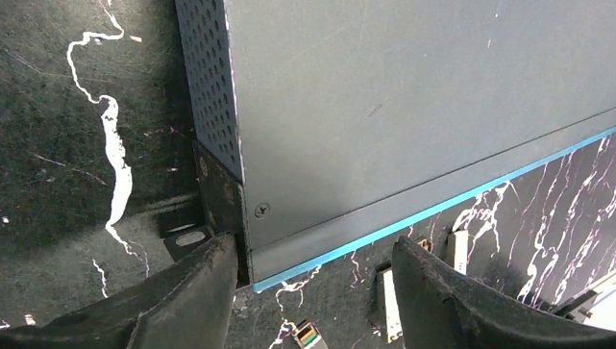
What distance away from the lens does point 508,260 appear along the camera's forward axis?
1.230ft

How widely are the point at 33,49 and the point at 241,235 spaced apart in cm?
8.2

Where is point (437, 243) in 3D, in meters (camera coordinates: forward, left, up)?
(0.293, -0.093, -0.049)

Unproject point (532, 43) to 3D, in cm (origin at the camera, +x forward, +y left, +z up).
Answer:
(17.9, -9.8, 5.7)

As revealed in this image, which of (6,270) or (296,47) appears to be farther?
(6,270)

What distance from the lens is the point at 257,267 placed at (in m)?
0.143

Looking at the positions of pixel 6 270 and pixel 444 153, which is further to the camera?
pixel 444 153

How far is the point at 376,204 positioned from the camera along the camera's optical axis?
0.165 metres

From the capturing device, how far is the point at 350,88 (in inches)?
5.32

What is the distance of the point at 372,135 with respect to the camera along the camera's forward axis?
0.148 metres

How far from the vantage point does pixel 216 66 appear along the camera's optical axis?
0.121 metres

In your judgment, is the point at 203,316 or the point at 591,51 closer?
the point at 203,316

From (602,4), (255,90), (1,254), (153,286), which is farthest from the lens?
(602,4)

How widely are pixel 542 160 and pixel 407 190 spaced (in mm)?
112

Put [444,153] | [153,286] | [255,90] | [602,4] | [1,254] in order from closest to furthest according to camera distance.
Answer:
1. [153,286]
2. [255,90]
3. [1,254]
4. [444,153]
5. [602,4]

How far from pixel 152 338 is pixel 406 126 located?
0.379ft

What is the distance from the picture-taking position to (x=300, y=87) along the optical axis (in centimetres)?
12.5

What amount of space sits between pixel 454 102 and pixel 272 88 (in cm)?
8.2

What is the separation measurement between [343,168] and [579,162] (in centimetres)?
32.8

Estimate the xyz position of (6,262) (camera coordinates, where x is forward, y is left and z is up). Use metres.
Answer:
(0.142, 0.103, -0.030)

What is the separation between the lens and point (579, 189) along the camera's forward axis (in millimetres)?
400

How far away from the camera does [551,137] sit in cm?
22.7

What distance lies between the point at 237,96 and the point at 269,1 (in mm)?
26
